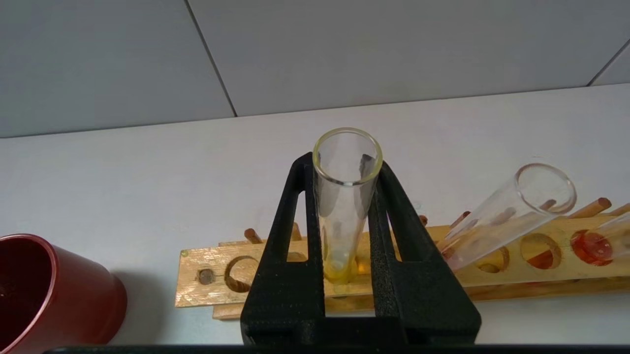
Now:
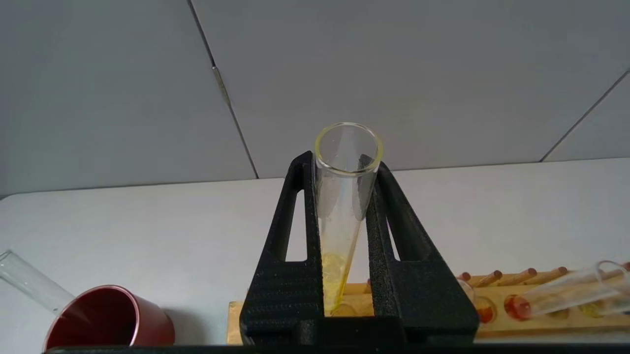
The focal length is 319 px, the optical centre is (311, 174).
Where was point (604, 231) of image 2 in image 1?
out of view
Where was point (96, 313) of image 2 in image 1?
[11, 274]
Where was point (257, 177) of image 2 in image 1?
[235, 115]
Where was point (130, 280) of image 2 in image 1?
[76, 239]
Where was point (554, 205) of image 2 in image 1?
[610, 135]
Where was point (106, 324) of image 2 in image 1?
[32, 290]
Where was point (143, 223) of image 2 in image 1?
[97, 173]
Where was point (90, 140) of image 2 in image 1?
[10, 59]
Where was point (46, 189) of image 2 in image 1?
out of view
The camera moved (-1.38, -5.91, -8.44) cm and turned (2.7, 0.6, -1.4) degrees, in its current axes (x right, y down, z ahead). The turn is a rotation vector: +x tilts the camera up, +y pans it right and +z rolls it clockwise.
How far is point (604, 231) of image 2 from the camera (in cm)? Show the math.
Match in image 1: out of view, so can't triangulate
Estimated depth ≈ 39.3 cm
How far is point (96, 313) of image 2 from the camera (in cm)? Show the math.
Match in image 1: (11, 274)
Lens distortion: small
Without the rotation = (11, 274) rotated by (-2.7, -0.6, 1.4) degrees = (-3, 284)
Shift in x = -3 − 96 = -99 px
Pixels from centre = -3 − 311 = -314 px
Depth = (focal length × move right − pixels from centre × move ahead) ÷ shift = (319 × (-1.38) − (-314) × (-8.44)) ÷ (-99) = (-440.22 − 2650.16) ÷ (-99) = -3090.38 ÷ (-99) = 31.2 cm
